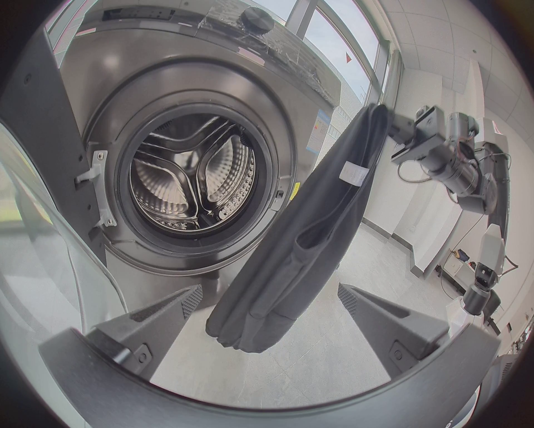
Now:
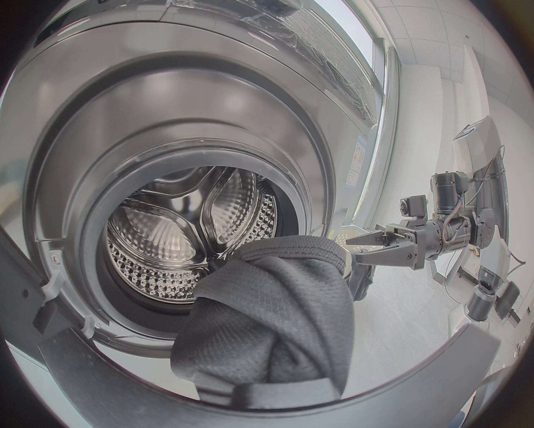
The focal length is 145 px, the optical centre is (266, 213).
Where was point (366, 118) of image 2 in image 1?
[326, 100]
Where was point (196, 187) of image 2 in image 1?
[196, 147]
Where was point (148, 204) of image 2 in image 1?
[154, 156]
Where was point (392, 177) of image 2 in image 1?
[380, 171]
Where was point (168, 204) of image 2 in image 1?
[171, 158]
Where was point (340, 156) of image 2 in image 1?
[300, 123]
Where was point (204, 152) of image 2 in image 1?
[210, 106]
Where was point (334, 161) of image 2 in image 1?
[295, 126]
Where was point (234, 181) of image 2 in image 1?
[226, 148]
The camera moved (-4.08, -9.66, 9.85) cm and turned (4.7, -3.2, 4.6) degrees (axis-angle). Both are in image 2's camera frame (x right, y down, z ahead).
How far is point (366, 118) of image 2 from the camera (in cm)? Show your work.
Same point in image 1: (326, 100)
Lens distortion: too large to triangulate
Depth by eye ≈ 20.8 cm
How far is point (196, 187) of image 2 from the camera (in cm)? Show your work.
Same point in image 1: (196, 147)
Lens distortion: too large to triangulate
Depth by eye ≈ 37.2 cm
